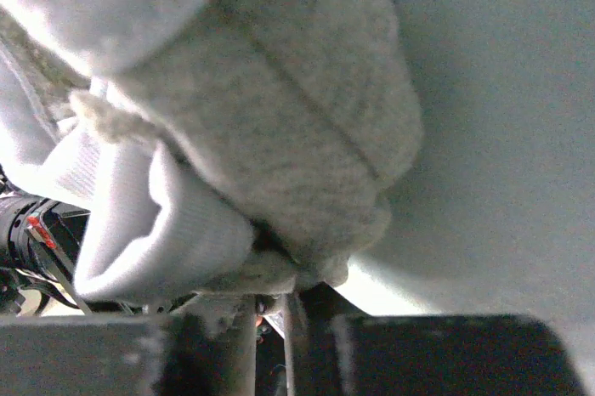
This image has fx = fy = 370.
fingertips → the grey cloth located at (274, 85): 4in
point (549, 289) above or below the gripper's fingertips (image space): below
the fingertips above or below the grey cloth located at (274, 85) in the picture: below
